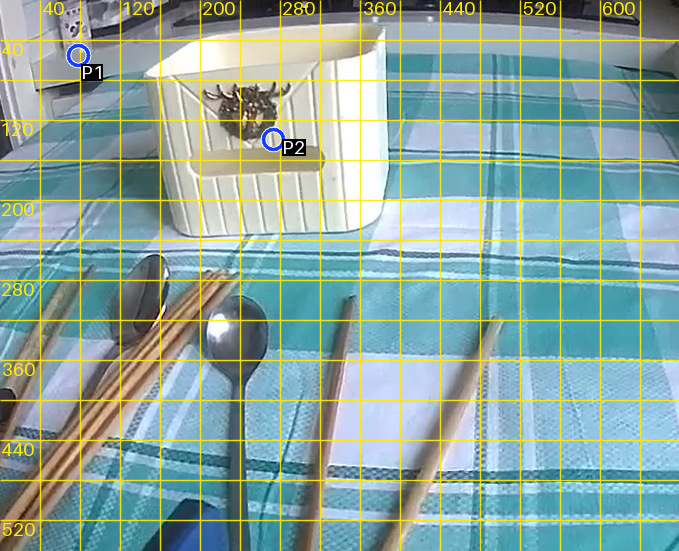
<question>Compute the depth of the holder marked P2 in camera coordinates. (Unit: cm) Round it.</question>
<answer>39</answer>
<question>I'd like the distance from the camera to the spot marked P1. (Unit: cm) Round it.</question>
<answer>90</answer>
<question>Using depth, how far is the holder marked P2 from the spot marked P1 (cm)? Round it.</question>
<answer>71</answer>
